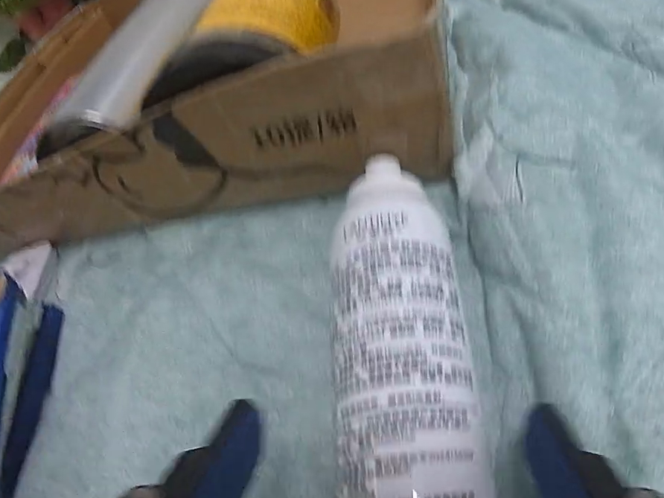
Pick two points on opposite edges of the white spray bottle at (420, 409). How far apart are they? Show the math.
True size ~ 3.9 cm
Endpoints: (336, 417), (480, 404)
Size in pixels = sqrt((480 - 336)**2 + (417 - 404)**2) = 145 px
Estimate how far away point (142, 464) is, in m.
0.155
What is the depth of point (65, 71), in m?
0.321
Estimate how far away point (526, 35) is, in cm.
24.7
